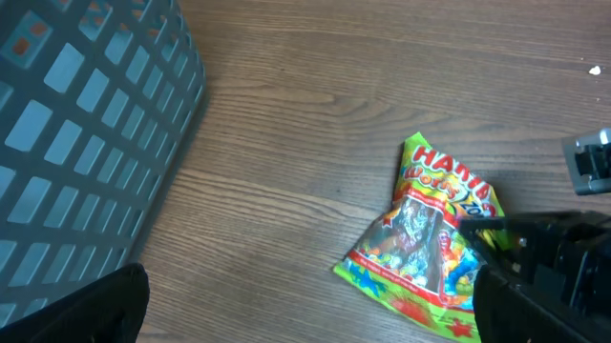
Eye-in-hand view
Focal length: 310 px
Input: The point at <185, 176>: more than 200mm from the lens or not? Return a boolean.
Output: true
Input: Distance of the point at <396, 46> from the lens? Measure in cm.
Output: approx. 37.6cm
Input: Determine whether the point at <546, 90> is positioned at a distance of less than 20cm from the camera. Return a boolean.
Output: false
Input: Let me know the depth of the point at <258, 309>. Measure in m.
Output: approx. 0.299m
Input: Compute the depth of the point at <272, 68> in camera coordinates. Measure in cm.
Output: approx. 38.3cm
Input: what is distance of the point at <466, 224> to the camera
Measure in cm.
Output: approx. 26.1cm
